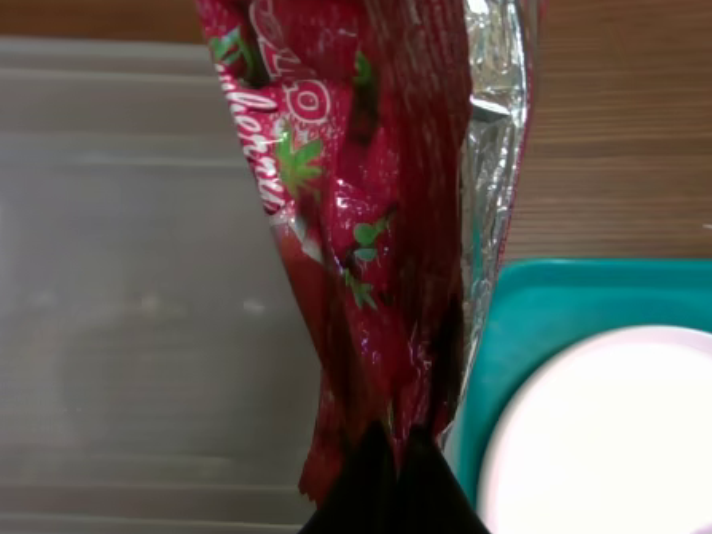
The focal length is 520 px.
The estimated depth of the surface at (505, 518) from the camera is 0.254m.
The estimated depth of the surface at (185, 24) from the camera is 0.336m.
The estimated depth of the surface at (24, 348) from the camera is 0.301m.
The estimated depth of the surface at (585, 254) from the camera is 0.288m.
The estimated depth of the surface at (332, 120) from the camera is 0.110m.
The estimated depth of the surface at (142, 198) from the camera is 0.312m.
